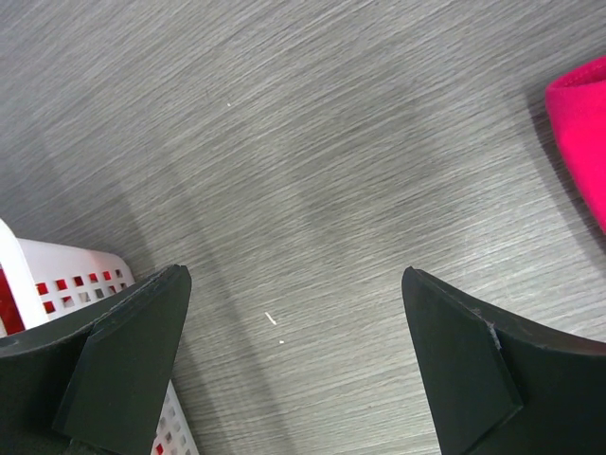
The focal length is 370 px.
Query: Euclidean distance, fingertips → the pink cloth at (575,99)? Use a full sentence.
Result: The distance separating the pink cloth at (575,99) from the fingertips is 142 mm.
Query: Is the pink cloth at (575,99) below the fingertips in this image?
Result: No.
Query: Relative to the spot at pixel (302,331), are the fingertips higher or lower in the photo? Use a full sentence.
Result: The fingertips are higher in the photo.
